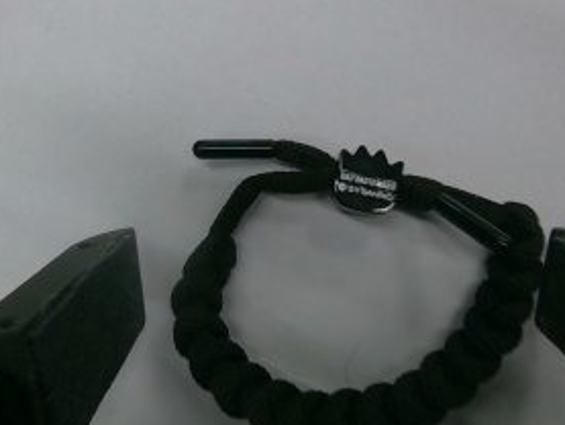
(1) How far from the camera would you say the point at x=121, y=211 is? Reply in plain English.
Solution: Maybe 10.8 centimeters.
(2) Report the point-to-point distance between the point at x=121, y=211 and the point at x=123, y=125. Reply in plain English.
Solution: I'd say 2.1 centimeters.
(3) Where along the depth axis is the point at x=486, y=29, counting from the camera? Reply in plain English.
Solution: Looks like 10.2 centimeters.
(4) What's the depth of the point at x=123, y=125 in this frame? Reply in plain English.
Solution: The point at x=123, y=125 sits about 10.8 centimeters away.
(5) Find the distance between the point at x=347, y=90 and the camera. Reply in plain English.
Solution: 10.4 centimeters, roughly.
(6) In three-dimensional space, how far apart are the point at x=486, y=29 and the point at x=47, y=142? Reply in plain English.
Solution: Looks like 10.8 centimeters.
